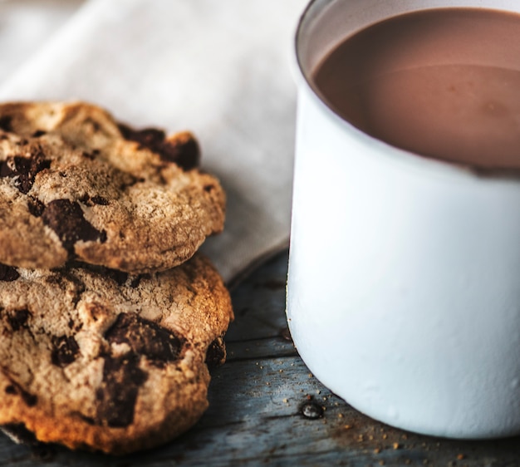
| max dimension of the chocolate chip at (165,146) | 2.2 centimeters |
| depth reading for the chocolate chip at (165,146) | 29.0 centimeters |
